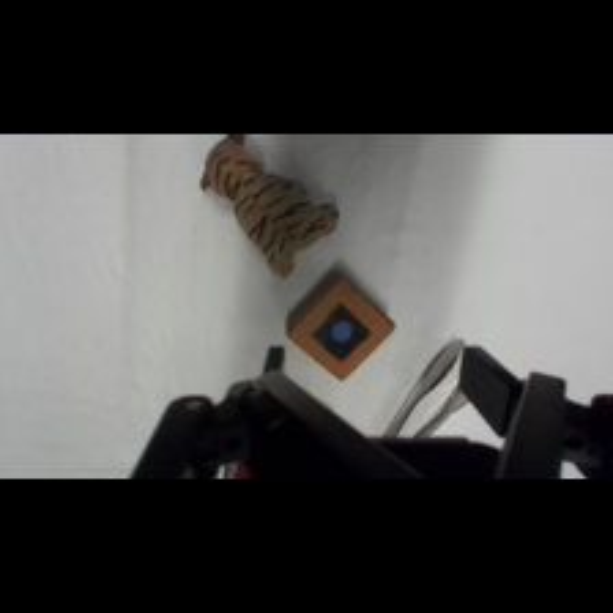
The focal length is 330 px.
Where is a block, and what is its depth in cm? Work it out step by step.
Location: (337, 324)
Edges: (309, 355), (365, 299)
Apparent span = √((365 - 309)² + (355 - 299)²) = 79 px
Real span ≈ 8.9 cm
Depth = focal length · real span / apparent span = 330 · 8.9 / 79 = 37.2 cm
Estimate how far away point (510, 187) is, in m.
0.382
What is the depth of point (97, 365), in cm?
39.9
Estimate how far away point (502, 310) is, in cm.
42.4
